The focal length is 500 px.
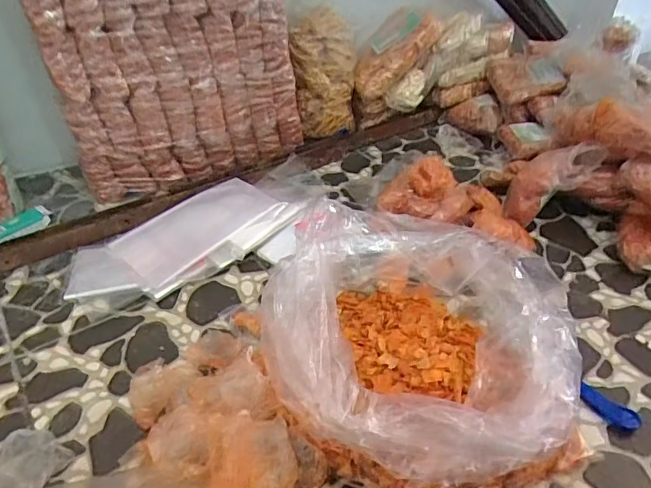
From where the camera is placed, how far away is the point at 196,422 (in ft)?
1.867

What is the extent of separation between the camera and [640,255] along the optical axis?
0.823 m

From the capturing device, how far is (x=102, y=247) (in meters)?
0.841

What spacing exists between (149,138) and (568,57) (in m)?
0.862

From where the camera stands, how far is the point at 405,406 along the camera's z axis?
49.8 centimetres

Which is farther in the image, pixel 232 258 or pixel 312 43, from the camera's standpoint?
pixel 312 43

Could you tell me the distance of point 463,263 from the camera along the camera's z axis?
69.5cm

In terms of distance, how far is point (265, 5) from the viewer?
85.6 centimetres

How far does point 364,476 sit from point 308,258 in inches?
10.25

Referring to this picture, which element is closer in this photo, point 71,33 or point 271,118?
point 71,33

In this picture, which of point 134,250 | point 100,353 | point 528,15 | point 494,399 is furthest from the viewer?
point 528,15

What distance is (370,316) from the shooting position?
2.250 ft

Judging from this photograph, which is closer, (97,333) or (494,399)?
(494,399)

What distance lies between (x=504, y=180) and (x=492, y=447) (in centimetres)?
62.6

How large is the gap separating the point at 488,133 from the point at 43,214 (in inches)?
36.74

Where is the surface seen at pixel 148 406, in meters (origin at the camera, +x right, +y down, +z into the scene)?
(-0.219, 0.202, 0.615)

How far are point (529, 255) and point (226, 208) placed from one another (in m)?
0.534

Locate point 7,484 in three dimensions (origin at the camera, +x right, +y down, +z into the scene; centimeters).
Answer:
(-36.5, 27.6, 56.9)

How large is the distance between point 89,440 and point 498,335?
52.1cm

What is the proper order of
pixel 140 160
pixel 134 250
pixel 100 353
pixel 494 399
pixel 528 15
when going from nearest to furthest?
pixel 494 399 → pixel 100 353 → pixel 134 250 → pixel 140 160 → pixel 528 15

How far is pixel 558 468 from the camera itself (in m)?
0.598

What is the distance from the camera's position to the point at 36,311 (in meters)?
0.757

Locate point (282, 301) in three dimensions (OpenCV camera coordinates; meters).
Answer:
(-0.051, 0.068, 0.584)
